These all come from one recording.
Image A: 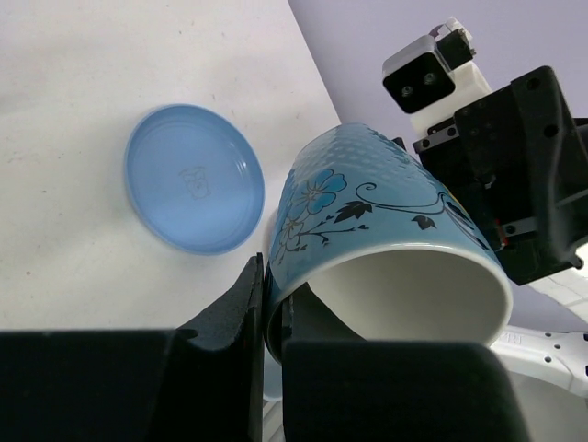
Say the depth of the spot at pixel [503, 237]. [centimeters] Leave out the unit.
25
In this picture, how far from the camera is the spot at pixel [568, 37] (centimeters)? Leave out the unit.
53
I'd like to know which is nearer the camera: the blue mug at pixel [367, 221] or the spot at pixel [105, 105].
blue mug at pixel [367, 221]
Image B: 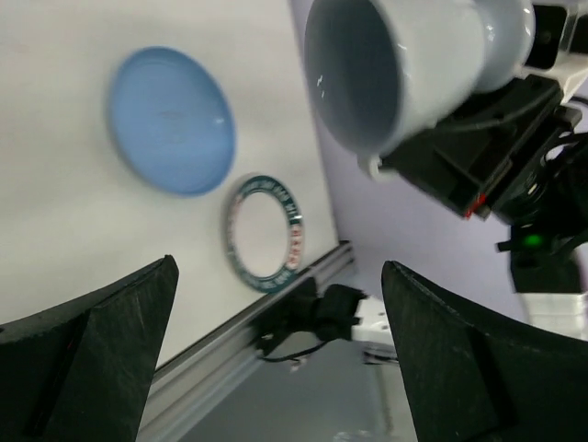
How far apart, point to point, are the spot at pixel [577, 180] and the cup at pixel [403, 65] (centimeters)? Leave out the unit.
21
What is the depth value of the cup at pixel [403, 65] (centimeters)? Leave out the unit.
15
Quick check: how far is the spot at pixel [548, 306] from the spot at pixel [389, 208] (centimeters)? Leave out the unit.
47
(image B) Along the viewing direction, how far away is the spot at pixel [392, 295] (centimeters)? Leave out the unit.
14
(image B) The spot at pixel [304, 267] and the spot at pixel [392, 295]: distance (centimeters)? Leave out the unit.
61
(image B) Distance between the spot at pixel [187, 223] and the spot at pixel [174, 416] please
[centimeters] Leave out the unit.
25
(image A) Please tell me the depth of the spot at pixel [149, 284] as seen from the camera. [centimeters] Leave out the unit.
42
